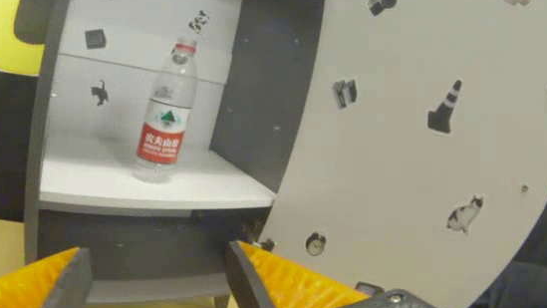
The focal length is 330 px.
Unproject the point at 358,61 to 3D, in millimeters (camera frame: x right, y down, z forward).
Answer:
(122, -132, 410)

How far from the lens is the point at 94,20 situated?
0.483 m

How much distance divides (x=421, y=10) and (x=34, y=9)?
2.495 ft

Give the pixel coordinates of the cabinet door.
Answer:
(439, 91)

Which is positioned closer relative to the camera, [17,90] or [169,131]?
[169,131]

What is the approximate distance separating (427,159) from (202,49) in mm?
527

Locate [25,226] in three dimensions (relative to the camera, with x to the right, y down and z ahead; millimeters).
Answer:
(-291, 123, 302)

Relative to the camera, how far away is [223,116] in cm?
69.8

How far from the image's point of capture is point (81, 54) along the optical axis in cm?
49.3

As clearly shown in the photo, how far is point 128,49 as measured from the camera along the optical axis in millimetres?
546

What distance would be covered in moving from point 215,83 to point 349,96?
0.371 metres

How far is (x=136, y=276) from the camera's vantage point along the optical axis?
488 millimetres

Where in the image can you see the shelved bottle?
[163,115]

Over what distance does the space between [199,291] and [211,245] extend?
0.166 metres

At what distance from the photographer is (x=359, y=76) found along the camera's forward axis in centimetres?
41.0

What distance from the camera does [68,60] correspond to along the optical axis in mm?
481

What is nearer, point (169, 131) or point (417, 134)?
point (417, 134)

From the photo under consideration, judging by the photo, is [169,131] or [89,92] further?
[89,92]

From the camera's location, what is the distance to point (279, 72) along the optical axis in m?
0.555
